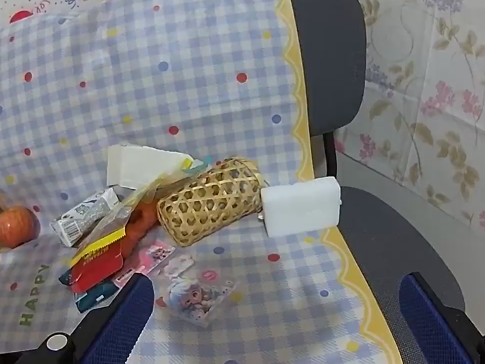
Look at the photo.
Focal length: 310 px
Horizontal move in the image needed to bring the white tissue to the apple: left.
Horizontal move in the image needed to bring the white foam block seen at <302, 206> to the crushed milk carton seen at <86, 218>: left.
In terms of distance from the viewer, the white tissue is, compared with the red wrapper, farther.
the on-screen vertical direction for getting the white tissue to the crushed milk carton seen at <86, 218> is down
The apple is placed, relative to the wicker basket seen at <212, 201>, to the left in this shot.
